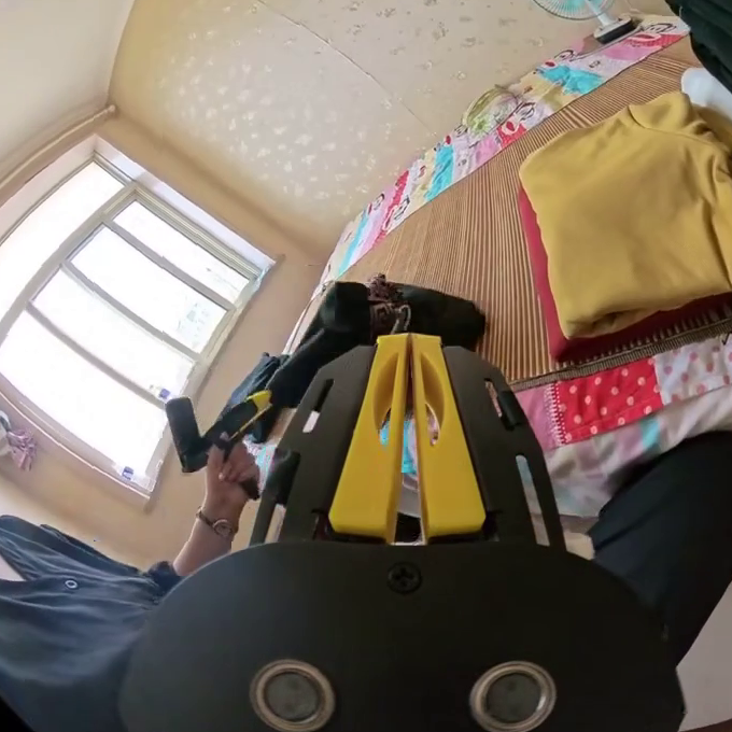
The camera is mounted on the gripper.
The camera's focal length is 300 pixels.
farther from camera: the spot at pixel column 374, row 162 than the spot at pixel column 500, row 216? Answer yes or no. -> Yes.
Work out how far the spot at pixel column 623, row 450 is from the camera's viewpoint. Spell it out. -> Twenty centimetres.
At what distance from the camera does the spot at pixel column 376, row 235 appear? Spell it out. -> One hundred thirty centimetres.
